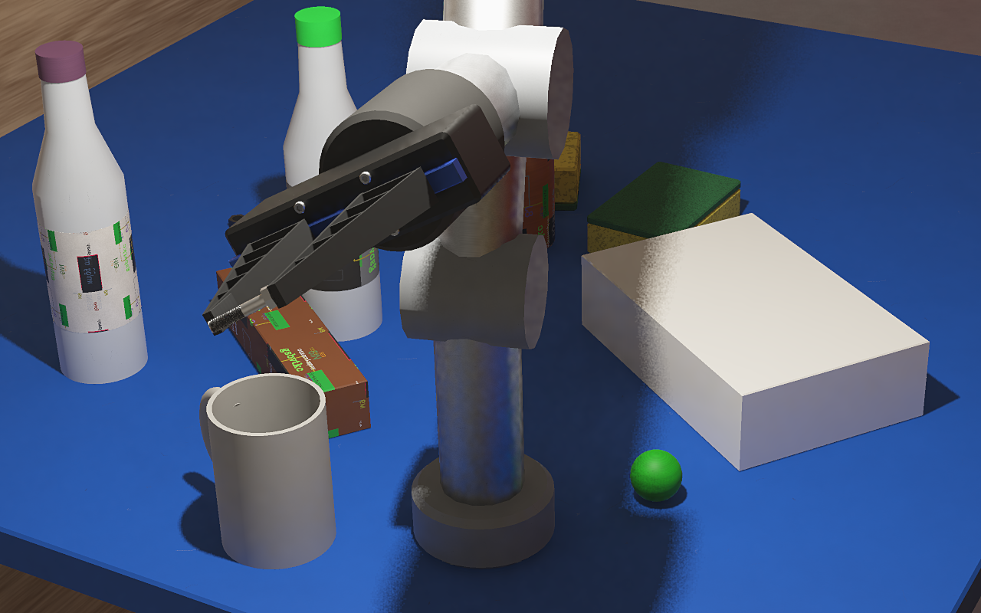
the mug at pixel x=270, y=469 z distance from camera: 1.10 m
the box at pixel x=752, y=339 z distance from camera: 1.24 m
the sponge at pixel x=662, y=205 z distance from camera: 1.46 m
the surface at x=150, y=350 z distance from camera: 1.36 m
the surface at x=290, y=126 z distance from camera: 1.31 m
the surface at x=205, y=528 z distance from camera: 1.17 m
